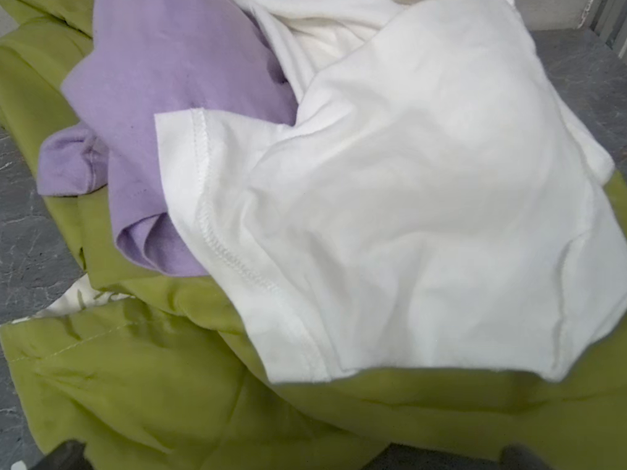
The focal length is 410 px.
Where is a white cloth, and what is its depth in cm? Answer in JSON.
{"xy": [404, 232], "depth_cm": 15.2}
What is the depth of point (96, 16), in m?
0.20
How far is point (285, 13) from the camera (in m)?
0.22
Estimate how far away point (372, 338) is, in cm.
13.4
